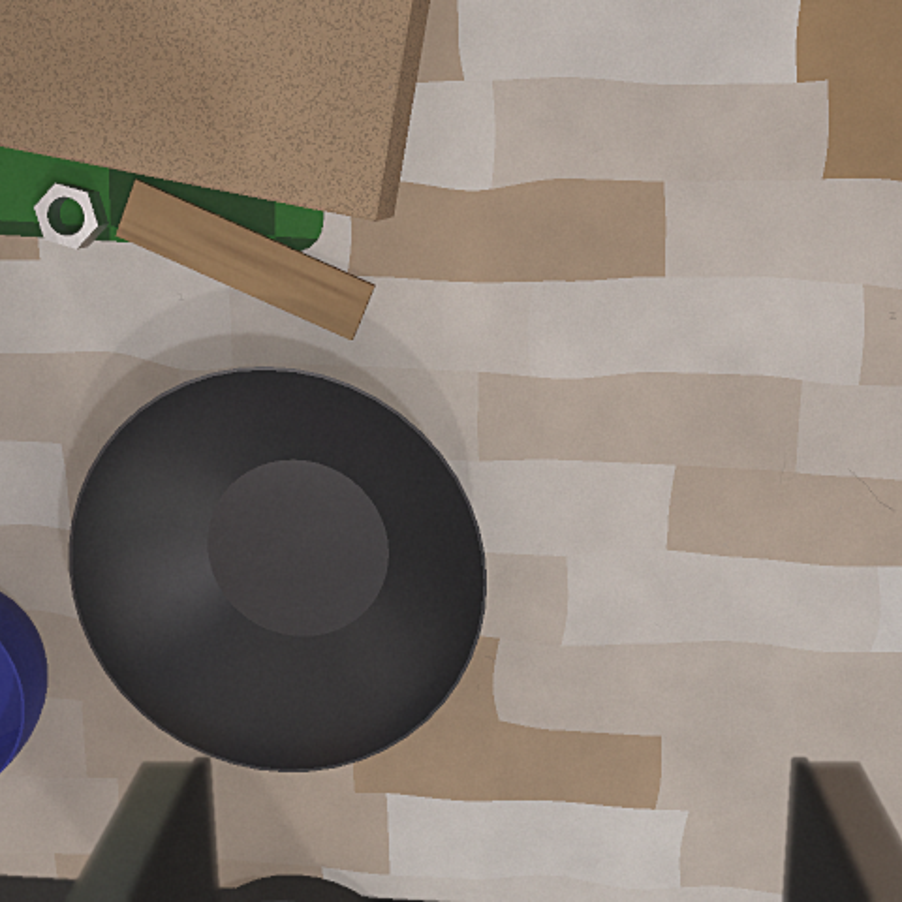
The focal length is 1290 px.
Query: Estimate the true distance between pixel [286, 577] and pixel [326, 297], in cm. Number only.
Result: 10.1
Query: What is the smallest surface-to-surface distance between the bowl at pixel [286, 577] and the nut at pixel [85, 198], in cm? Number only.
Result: 6.1
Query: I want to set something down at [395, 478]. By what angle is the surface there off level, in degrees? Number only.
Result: 36
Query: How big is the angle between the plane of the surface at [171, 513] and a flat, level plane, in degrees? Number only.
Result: 35
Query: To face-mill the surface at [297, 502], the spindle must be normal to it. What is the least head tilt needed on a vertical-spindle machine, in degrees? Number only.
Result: 0
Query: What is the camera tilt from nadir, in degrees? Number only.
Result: 15
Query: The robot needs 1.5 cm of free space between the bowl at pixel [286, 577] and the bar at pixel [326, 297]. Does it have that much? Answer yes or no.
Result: Yes
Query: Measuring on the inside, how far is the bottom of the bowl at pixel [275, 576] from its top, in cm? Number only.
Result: 3.0
